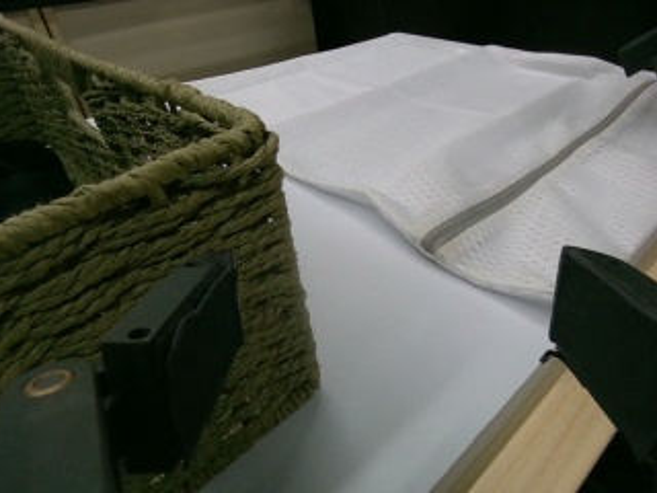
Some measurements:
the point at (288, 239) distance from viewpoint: 14.1 cm.
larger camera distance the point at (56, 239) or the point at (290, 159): The point at (290, 159).
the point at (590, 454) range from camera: 18.0 cm.
